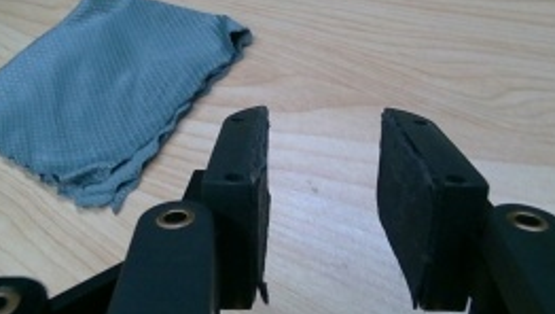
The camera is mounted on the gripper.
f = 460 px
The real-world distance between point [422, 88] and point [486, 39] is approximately 4.4 centimeters.
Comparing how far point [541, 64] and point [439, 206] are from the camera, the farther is point [541, 64].
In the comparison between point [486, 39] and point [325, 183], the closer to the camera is point [325, 183].
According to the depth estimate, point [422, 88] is 20.3 centimeters from the camera.
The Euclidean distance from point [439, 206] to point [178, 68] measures 19.3 centimeters.
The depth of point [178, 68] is 24.2 centimeters.
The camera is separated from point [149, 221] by 7.3 centimeters.
